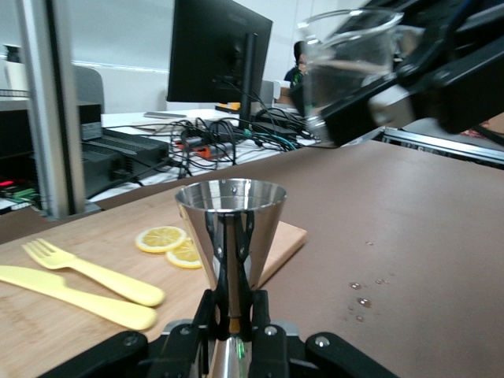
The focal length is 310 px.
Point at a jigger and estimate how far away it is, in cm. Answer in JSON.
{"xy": [231, 216], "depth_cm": 10.6}
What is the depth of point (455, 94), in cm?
15.4
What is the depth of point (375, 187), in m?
0.73
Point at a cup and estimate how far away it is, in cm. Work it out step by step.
Location: (350, 47)
Endpoints: (304, 77), (391, 70)
Size in pixels = √((391 - 304)² + (77 - 70)²) = 87 px
Real size ≈ 5.2 cm
Distance = focal length × real size / size in pixels = 310 × 5.2 / 87 = 18.5 cm
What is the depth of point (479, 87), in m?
0.15
